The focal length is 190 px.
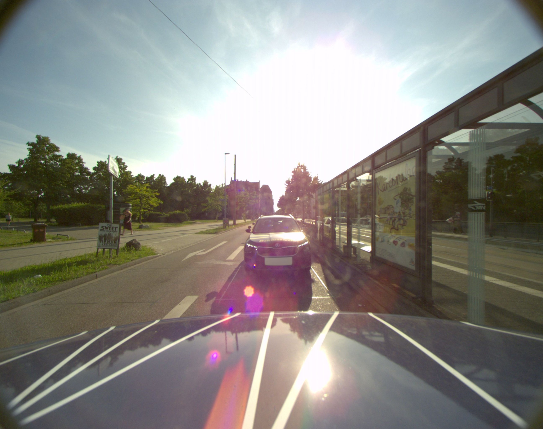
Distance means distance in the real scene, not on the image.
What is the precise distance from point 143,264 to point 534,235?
61.8 feet

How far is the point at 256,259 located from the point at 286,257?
0.67 metres

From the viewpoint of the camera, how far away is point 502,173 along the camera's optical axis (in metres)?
17.8

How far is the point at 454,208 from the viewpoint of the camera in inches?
886

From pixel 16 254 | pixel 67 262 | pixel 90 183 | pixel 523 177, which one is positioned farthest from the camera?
pixel 90 183

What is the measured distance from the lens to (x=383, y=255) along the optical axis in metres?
3.57

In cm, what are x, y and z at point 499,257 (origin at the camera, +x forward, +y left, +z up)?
(776, -922, -168)

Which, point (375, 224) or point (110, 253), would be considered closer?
point (375, 224)

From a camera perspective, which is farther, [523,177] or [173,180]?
[173,180]

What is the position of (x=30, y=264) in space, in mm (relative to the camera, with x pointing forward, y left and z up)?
(6118, 7758, -1524)

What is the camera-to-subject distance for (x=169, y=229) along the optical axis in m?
19.8

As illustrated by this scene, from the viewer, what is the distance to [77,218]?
2205 cm

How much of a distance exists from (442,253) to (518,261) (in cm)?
211

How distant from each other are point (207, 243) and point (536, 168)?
28.7 metres

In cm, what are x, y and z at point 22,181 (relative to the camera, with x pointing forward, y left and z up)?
(2892, 3799, 533)

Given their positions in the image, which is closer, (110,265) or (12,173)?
(110,265)

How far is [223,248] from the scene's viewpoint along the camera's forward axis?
989 centimetres

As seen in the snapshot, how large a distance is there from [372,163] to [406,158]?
40.6 inches

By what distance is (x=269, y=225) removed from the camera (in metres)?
6.04

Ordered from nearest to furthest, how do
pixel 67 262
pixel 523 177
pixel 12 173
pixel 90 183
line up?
pixel 67 262
pixel 523 177
pixel 12 173
pixel 90 183

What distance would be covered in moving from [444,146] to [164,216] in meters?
40.1

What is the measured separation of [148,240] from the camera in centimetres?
1175

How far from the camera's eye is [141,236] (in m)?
13.7
